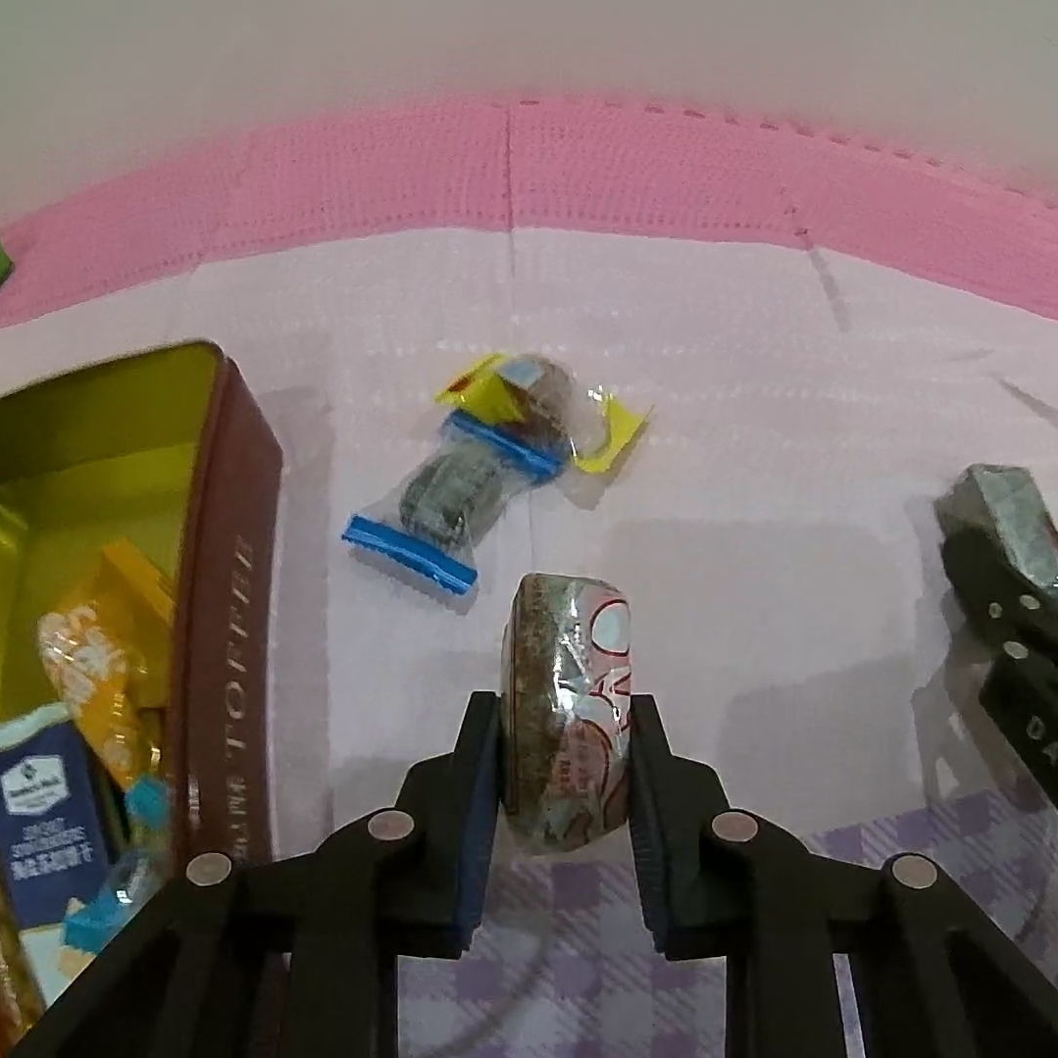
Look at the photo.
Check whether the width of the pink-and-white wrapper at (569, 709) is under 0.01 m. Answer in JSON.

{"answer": false}

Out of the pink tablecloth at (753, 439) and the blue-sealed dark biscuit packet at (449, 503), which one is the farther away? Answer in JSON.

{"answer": "pink tablecloth"}

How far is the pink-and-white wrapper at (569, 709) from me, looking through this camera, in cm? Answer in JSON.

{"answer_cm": 10.4}

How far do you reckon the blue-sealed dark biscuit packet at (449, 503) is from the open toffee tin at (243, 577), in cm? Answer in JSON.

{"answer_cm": 6.1}

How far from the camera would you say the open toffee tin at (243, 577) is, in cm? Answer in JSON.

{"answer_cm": 14.9}

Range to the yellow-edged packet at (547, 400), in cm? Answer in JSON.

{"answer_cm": 17.3}

